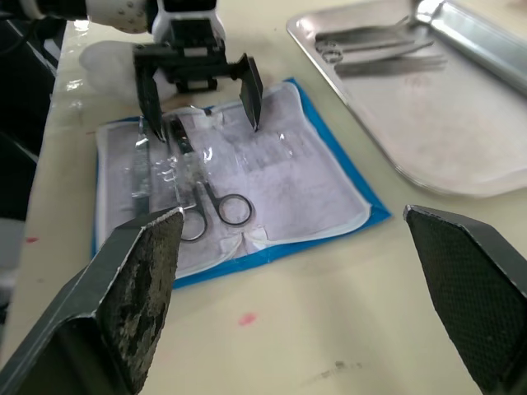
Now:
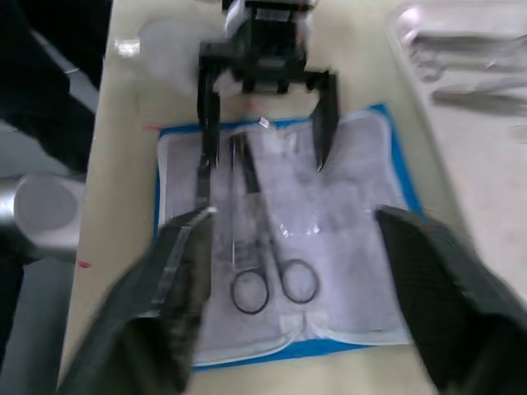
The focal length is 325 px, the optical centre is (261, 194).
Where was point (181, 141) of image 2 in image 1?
[120, 128]
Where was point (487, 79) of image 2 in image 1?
[380, 53]
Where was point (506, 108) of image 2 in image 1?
[399, 69]
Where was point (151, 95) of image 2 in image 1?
[94, 108]
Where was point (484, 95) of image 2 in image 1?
[380, 64]
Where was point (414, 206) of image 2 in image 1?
[331, 143]
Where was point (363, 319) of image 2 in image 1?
[298, 228]
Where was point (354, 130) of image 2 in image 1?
[273, 101]
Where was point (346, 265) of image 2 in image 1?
[276, 191]
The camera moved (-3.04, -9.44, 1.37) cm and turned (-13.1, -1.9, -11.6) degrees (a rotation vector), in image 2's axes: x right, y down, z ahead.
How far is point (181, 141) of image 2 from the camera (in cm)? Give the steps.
In image 1: (120, 128)
Lens distortion: small
With the camera's turn undone = (120, 128) rotated by (13.1, 1.9, 11.6) degrees = (146, 18)
Disparity in y = 18 - 141 = -123 px
Pixels from centre = 18 - 194 = -176 px
Depth = (focal length · move down - pixels from centre · move ahead) / disparity = (325 · (-9.44) - (-176) · 1.37) / (-123) = (-3068 - (-241.12)) / (-123) = -2826.88 / (-123) = 23.0 cm
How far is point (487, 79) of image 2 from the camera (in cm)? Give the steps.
In image 1: (380, 53)
Lens distortion: small
With the camera's turn undone = (380, 53) rotated by (13.1, 1.9, 11.6) degrees = (447, -15)
Disparity in y = -15 - 79 = -94 px
Pixels from centre = -15 - 194 = -209 px
Depth = (focal length · move down - pixels from centre · move ahead) / disparity = (325 · (-9.44) - (-209) · 1.37) / (-94) = (-3068 - (-286.33)) / (-94) = -2781.67 / (-94) = 29.6 cm
